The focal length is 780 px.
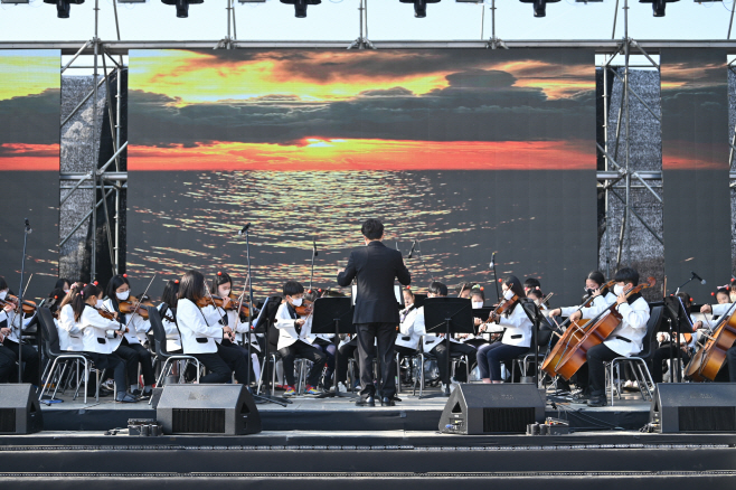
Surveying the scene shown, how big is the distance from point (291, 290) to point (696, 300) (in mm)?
6540

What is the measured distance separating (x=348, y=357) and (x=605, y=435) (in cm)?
423

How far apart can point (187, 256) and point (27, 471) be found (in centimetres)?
765

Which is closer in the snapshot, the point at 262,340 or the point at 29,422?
the point at 29,422

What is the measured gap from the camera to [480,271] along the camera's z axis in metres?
11.7

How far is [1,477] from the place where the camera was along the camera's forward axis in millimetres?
4031

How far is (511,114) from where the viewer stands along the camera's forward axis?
11938 millimetres

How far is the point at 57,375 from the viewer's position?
8.64 metres

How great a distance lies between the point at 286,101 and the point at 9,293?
5578 millimetres

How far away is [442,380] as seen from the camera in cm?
843

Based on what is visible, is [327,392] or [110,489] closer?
[110,489]

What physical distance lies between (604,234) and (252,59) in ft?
20.3

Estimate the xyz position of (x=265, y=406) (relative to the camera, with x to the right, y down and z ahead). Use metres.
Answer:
(-0.86, 1.36, 6.58)

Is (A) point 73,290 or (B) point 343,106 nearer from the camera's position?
(A) point 73,290

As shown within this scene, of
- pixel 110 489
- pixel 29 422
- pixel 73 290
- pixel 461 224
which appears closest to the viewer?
pixel 110 489

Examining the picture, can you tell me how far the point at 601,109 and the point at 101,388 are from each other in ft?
29.1

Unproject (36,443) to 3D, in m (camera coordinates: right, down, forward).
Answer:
(-2.05, 1.23, 4.83)

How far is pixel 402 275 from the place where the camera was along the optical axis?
256 inches

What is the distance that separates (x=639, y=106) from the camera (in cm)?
1284

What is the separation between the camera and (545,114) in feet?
39.1

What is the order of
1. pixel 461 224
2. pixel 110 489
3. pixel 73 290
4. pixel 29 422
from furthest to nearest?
pixel 461 224 → pixel 73 290 → pixel 29 422 → pixel 110 489

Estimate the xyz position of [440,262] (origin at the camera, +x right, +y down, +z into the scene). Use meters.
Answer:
(1.08, 0.26, 11.74)

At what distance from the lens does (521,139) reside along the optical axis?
1193cm
